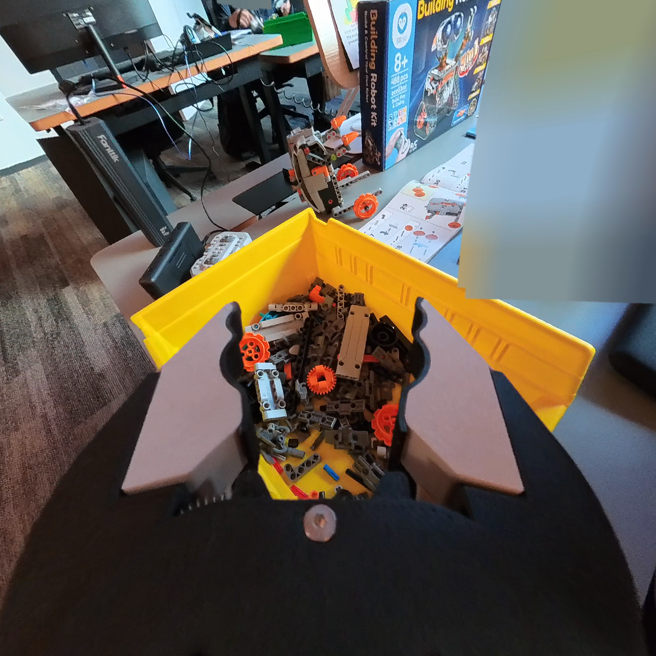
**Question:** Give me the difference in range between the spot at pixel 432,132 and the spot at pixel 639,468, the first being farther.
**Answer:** The gap is 36.3 cm.

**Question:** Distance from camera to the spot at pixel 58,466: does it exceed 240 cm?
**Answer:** no

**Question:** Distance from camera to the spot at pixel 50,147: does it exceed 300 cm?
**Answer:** no

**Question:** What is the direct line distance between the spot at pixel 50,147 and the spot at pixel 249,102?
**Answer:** About 111.5 cm, straight-line.

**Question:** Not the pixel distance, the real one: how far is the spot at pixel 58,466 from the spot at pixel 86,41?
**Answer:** It's about 161.2 cm.

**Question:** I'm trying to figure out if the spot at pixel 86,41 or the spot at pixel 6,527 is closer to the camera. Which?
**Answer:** Should be the spot at pixel 6,527.

